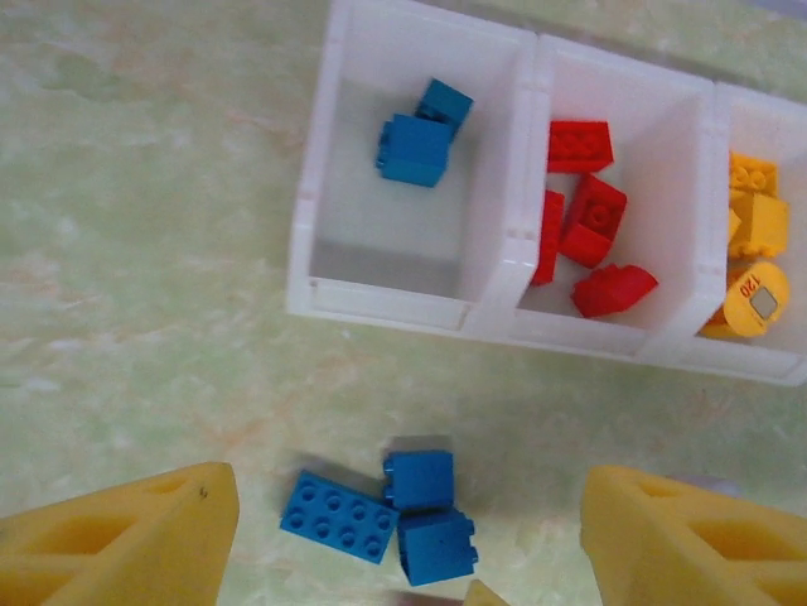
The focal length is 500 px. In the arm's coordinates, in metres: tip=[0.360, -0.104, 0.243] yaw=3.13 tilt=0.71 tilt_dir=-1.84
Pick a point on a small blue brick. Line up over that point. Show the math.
Small blue brick: pixel (329, 514)
Where the gripper would land: (331, 409)
Offset right in the image ≈ 0.000 m
Offset up in the image ≈ -0.060 m
Image right, in the arm's axes = (cos(yaw), sin(yaw)) = (cos(3.13), sin(3.13)) = (-1.000, 0.012)
Image up, in the arm's axes = (-sin(yaw), cos(yaw)) = (-0.012, -1.000)
Move = offset right · image right + offset up · image up = 0.000 · (-1.000, 0.012) + (-0.060) · (-0.012, -1.000) = (0.001, 0.060) m
Target = tip + move = (0.360, -0.104) + (0.001, 0.060) = (0.361, -0.044) m
Distance to move = √(0.001² + 0.060²) = 0.060 m
Lined up before moving (within 0.02 m)? 0.060 ≥ 0.02, so no
